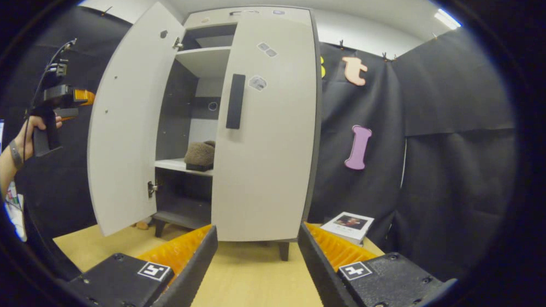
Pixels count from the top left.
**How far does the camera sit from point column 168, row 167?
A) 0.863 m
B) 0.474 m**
B

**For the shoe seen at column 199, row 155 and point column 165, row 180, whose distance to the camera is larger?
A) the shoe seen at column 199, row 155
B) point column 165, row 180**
B

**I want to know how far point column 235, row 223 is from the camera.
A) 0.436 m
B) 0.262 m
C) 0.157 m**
A

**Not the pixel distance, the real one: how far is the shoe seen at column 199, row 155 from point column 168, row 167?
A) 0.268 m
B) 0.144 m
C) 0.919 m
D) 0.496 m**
B

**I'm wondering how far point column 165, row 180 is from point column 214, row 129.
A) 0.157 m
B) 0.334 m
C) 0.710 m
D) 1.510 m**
B

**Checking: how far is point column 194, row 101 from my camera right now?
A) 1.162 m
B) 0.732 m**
B

